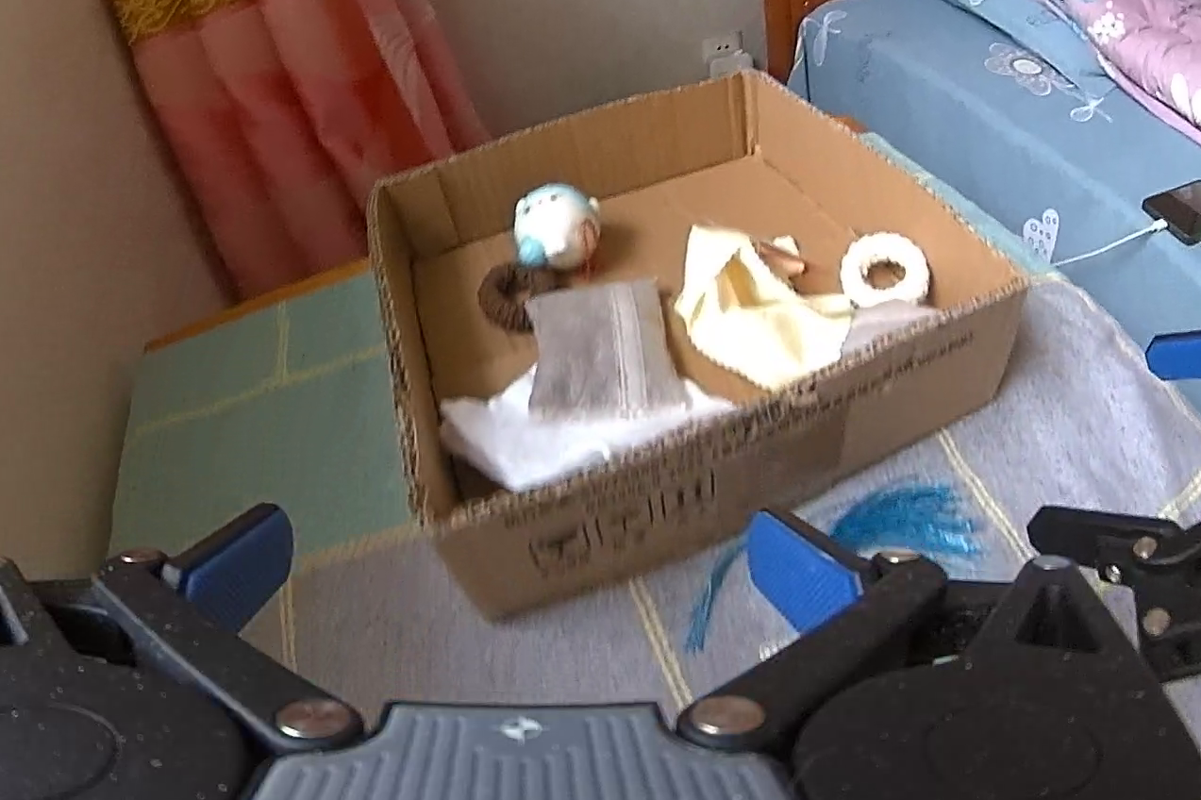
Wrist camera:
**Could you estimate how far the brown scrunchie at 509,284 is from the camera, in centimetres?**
37.9 cm

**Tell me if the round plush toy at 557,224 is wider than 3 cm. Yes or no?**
yes

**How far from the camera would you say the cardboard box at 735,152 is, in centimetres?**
44.5 cm

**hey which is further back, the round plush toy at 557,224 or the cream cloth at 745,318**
the round plush toy

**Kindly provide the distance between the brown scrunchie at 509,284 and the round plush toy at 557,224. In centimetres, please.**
4.3 cm

